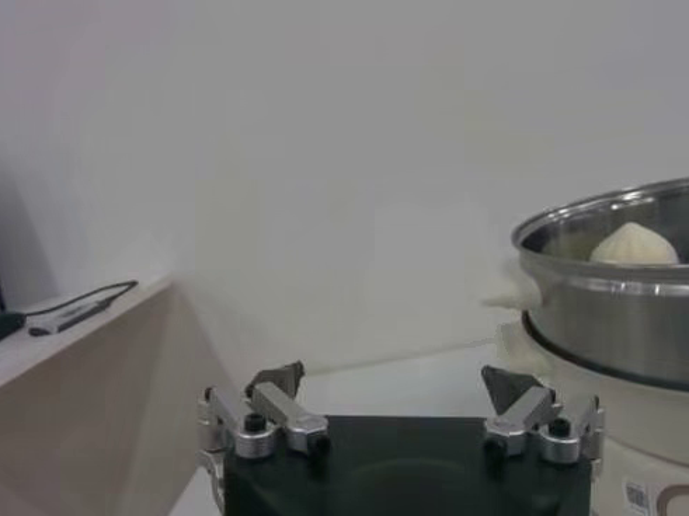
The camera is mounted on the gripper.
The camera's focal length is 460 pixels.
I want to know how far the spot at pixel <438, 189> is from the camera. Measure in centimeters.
65.1 centimeters
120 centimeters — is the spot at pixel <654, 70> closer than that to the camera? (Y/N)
Y
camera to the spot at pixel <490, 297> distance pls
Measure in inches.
13.6 inches
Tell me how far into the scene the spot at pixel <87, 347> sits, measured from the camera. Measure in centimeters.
77.2 centimeters
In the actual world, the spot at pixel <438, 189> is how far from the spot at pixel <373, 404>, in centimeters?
30.8 centimeters
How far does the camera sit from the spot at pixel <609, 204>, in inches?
17.0 inches
